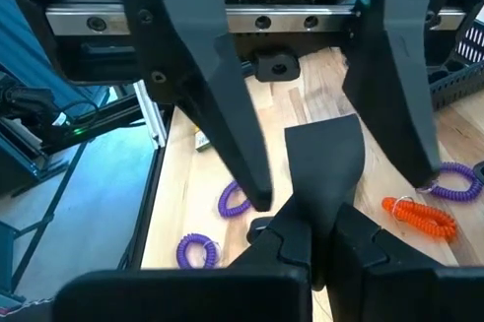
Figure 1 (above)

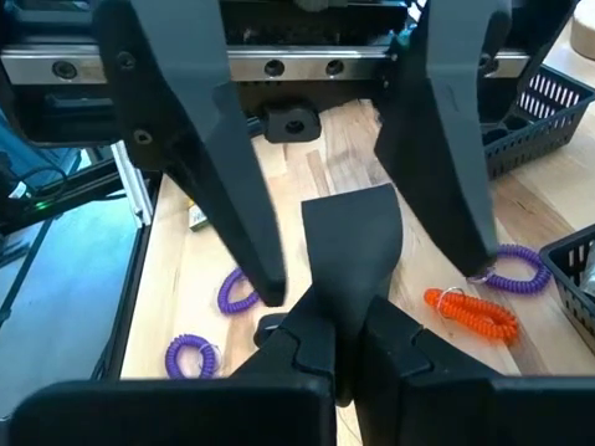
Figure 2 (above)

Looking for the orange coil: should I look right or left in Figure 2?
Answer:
right
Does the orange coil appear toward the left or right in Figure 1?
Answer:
right
